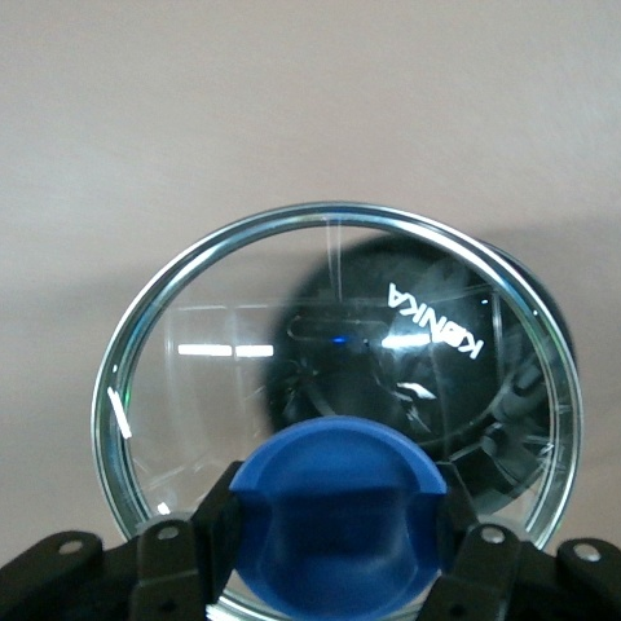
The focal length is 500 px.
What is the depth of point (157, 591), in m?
0.086
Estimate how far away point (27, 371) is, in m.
0.353
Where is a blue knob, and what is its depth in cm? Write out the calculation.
Location: (339, 498)
Edges: (242, 518), (436, 518)
Size in pixels = 436 - 242 = 194 px
True size ≈ 5.2 cm
Depth = focal length · true size / size in pixels = 500 · 5.2 / 194 = 13.4 cm
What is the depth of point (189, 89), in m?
0.314
